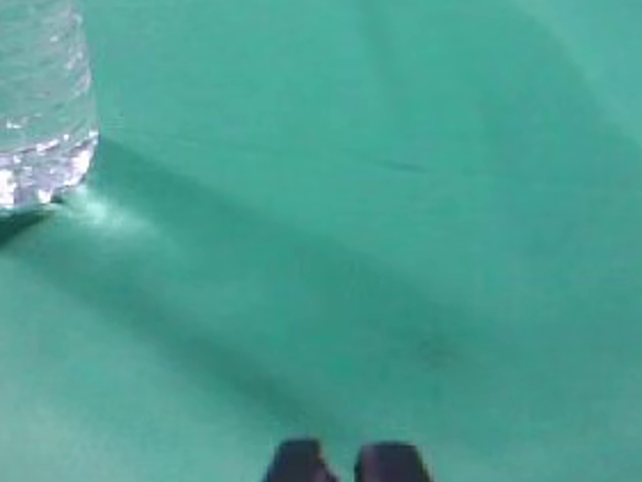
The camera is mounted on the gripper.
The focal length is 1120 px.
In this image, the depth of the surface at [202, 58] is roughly 43.2cm.
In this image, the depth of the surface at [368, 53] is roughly 43.4cm.
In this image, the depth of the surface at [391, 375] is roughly 30.9cm.
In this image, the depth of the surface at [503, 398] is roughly 30.2cm.
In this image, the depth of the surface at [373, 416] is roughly 29.8cm.
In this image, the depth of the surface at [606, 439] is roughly 29.2cm.
